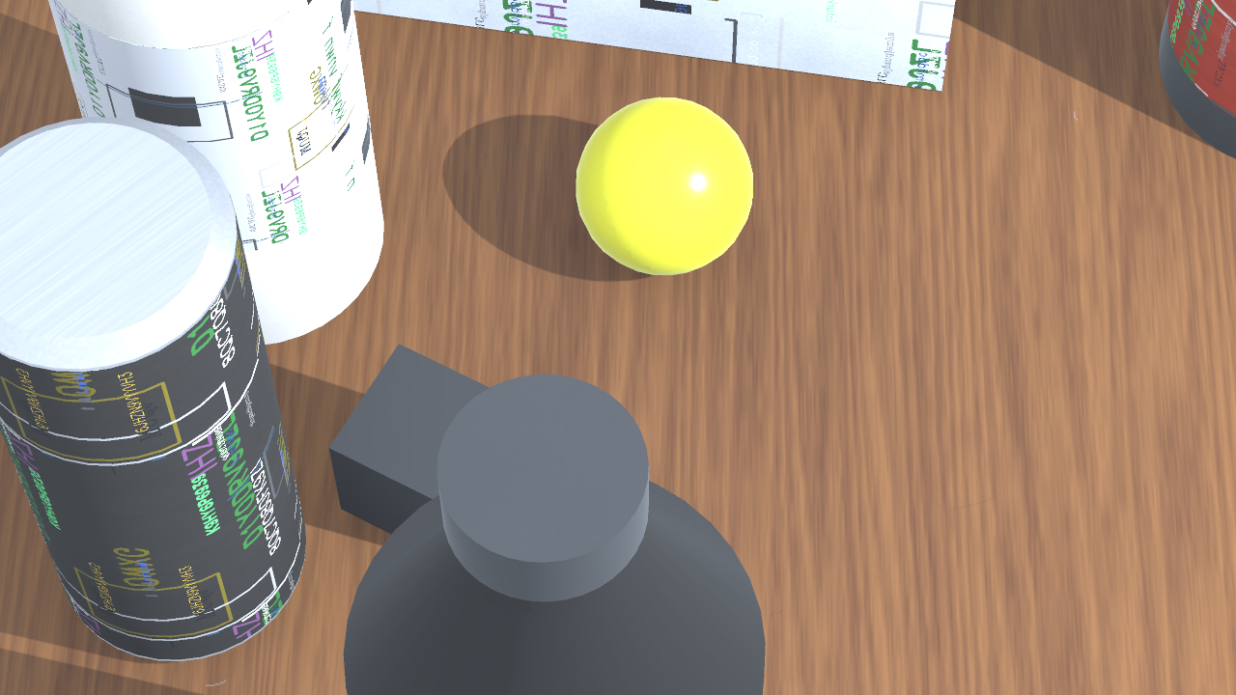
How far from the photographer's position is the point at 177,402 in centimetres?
53.9

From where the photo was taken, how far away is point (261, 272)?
25.40 inches

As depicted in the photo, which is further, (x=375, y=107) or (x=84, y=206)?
(x=375, y=107)

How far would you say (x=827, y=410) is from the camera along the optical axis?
662mm

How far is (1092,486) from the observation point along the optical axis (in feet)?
2.140

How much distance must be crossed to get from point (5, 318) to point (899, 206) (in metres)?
0.242

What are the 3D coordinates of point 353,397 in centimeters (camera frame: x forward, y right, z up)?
(66.5, -5.9, -1.1)

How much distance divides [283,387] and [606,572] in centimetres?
25.4

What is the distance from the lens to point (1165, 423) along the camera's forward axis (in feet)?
2.165

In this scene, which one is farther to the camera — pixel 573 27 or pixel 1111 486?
pixel 573 27

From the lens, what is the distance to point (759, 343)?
26.41 inches

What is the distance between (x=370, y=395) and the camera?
24.89 inches

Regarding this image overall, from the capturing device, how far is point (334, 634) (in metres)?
0.636

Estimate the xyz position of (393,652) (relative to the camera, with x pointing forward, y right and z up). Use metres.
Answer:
(0.459, -0.035, -0.047)

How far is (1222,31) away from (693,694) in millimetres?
271

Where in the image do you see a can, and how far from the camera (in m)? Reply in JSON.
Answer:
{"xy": [142, 390], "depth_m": 0.530}

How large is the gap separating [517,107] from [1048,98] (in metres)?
0.125

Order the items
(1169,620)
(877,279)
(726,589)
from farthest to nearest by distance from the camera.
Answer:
(877,279)
(1169,620)
(726,589)
